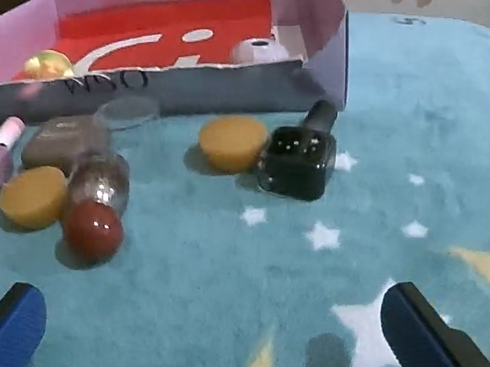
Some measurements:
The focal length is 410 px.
the black bottle distance from viewpoint (m):
0.187
the black bottle_width (m):
0.035
the red ball distance from lens (m):
0.161
